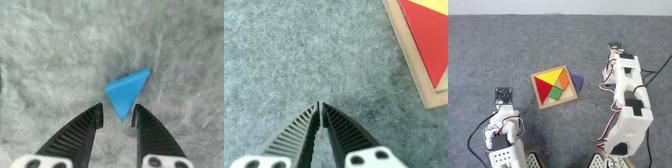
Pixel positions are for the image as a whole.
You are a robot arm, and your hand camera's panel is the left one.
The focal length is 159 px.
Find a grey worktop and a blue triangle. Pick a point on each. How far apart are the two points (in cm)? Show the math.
Grey worktop: pixel (53, 42), depth ≈ 11.2 cm
Blue triangle: pixel (126, 91), depth ≈ 11.8 cm
Offset across the image ≈ 6.3 cm
Depth offset = 11.8 − 11.2 = 0.6 cm
Distance = √(offset across the image² + depth offset²) = √(6.3² + 0.6²) = 6.3 cm
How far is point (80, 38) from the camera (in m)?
0.11
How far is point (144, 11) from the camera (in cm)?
10.3
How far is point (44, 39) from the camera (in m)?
0.11
